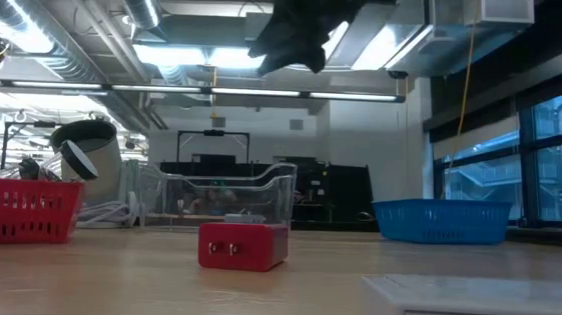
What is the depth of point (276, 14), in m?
0.404
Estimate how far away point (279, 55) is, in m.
0.469
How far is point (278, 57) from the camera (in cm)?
46.9
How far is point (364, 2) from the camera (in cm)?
41.9
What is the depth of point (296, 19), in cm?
38.0
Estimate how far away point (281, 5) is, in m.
0.398
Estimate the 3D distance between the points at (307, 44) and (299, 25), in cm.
8.7
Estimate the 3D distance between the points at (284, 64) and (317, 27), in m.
0.065
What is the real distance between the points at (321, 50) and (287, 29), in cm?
10.5
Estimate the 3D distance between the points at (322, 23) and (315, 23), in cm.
4.1
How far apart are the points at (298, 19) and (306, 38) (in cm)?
8.9
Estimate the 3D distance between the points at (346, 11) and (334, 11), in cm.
1.8
